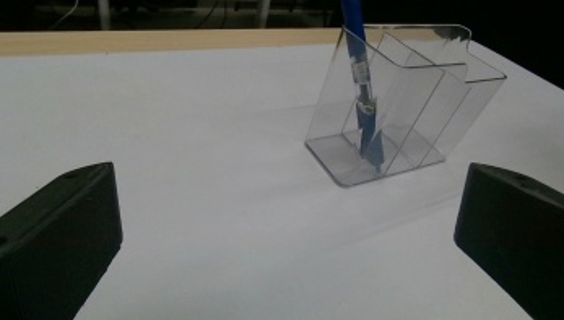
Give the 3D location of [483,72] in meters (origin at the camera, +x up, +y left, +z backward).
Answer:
(0.068, -0.156, -0.283)

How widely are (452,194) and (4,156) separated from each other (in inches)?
13.11

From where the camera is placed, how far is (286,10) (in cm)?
231.8

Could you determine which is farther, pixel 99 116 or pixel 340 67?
pixel 99 116

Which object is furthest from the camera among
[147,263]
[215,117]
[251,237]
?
[215,117]

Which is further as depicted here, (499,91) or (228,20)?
(228,20)

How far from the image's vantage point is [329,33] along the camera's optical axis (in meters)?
0.555

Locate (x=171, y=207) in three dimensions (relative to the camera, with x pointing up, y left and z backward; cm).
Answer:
(-3.0, 7.1, -22.2)

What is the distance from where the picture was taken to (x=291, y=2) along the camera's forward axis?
7.567 feet

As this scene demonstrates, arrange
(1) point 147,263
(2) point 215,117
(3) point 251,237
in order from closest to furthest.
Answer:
(1) point 147,263 → (3) point 251,237 → (2) point 215,117

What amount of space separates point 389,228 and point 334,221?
41 millimetres

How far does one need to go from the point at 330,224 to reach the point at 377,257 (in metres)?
0.036

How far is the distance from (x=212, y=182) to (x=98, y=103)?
126 millimetres

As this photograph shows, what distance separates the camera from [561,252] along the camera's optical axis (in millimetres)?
71

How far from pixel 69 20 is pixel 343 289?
1901 mm

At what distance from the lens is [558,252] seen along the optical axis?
72 mm

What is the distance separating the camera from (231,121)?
0.305 m

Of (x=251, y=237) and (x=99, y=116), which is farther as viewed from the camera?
(x=99, y=116)

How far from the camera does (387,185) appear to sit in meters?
0.285

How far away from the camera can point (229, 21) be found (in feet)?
6.528

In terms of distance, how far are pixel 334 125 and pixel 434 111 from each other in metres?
0.071

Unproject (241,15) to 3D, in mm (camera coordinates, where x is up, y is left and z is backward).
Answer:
(846, 240, -2083)

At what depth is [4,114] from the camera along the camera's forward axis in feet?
0.823
